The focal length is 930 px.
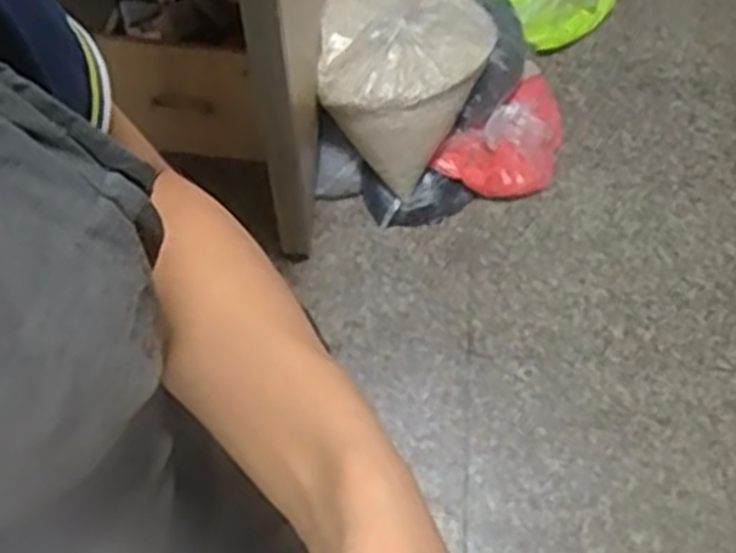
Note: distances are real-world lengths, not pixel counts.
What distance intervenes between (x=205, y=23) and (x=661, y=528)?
1.066 metres

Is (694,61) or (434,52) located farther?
(694,61)

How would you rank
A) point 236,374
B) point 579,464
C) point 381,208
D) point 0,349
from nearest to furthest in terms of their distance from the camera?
point 0,349 → point 236,374 → point 579,464 → point 381,208

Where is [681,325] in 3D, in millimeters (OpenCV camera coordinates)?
(476, 74, 1398)

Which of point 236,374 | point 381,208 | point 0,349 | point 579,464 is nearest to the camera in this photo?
point 0,349

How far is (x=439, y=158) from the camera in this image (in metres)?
1.463

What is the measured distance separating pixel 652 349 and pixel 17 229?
124.2 cm

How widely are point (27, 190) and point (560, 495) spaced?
1140 millimetres

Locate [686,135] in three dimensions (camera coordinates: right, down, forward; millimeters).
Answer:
(531, -235, 1540)

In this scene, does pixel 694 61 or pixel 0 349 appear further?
pixel 694 61

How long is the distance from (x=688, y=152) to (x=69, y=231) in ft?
4.616

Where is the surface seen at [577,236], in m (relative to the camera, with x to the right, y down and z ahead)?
(0.333, -0.064, 1.471)

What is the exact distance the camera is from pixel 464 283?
1446 millimetres

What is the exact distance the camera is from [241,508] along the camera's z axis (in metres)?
0.466

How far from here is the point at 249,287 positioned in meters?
0.372

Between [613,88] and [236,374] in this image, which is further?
[613,88]

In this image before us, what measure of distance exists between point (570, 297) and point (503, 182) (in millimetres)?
208

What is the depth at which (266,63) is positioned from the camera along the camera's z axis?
1060 mm

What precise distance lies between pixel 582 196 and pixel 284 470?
1.238 meters

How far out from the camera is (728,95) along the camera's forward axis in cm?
155.9

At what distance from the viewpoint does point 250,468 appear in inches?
13.83

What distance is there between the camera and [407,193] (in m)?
1.473

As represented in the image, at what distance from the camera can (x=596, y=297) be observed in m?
1.424
